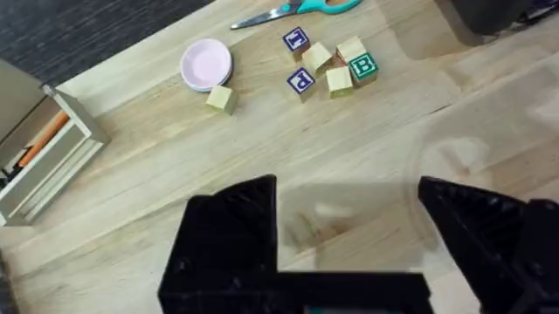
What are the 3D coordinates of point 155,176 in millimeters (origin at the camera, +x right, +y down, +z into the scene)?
(-182, 24, 473)

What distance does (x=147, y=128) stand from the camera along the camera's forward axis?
0.493m

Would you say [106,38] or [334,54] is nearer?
[334,54]

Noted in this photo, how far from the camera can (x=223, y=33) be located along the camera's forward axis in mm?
500

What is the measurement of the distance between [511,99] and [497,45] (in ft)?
0.249

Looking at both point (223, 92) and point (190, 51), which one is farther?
point (190, 51)

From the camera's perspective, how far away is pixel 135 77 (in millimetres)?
516

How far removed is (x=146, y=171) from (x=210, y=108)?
13.4cm

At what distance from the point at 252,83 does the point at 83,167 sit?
0.966 feet

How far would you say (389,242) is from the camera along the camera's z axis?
394mm

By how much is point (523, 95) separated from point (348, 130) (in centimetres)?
21.9

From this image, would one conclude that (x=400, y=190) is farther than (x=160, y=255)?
No

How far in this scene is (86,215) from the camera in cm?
48.2

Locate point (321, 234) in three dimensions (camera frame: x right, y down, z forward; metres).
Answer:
(0.058, 0.096, 0.412)

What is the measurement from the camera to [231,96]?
17.60 inches

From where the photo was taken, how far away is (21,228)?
49.9 cm

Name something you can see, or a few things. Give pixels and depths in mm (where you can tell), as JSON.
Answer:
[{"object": "lettered blocks", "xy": [336, 71], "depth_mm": 420}, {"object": "scissors", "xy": [300, 9]}]

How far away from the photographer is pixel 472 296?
366 millimetres
